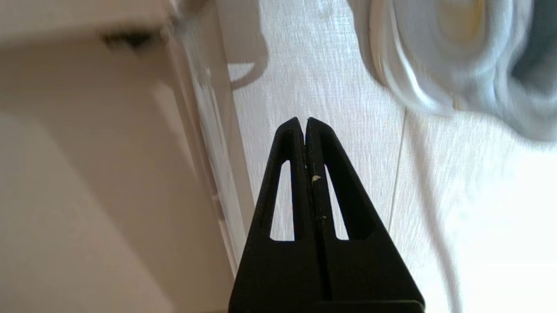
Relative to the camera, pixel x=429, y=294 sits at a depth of 37.1 cm.
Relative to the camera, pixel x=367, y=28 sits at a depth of 23.1 cm.
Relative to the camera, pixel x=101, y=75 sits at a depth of 22.3 cm.
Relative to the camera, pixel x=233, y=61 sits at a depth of 24.2 cm.
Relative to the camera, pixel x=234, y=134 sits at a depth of 26.5 cm.
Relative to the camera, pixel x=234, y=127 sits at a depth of 26.3 cm.
